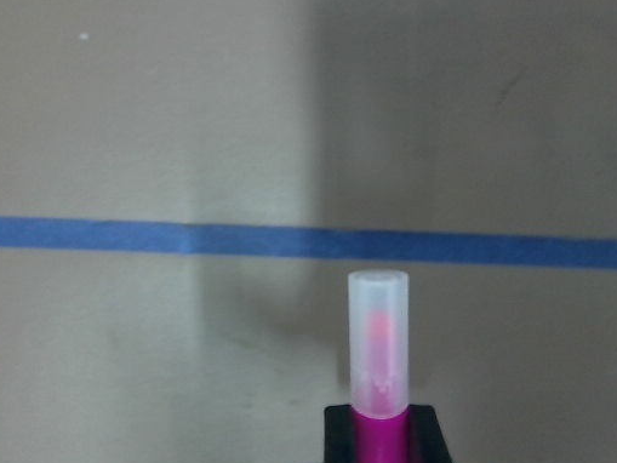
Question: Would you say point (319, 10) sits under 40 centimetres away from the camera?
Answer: yes

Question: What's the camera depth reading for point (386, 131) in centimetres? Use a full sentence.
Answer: The camera depth at point (386, 131) is 18.6 centimetres.

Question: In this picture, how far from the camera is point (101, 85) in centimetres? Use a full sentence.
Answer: The estimated depth of point (101, 85) from the camera is 18.8 centimetres.

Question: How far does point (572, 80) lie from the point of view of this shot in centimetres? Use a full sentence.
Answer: From the viewpoint of this photo, point (572, 80) is 18.2 centimetres away.

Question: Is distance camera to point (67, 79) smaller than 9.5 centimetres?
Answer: no

